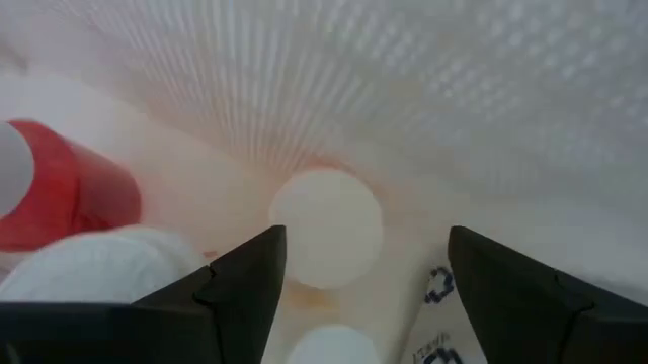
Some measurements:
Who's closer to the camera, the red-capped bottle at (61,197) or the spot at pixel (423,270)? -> The red-capped bottle at (61,197) is closer.
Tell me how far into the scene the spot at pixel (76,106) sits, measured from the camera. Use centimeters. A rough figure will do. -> About 16 centimeters from the camera.
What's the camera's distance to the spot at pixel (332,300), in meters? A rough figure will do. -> I'd estimate 0.18 meters.
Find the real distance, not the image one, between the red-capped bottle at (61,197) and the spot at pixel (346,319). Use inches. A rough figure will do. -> roughly 6 inches
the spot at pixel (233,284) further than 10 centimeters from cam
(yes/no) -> No.
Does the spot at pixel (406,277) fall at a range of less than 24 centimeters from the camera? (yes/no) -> Yes.
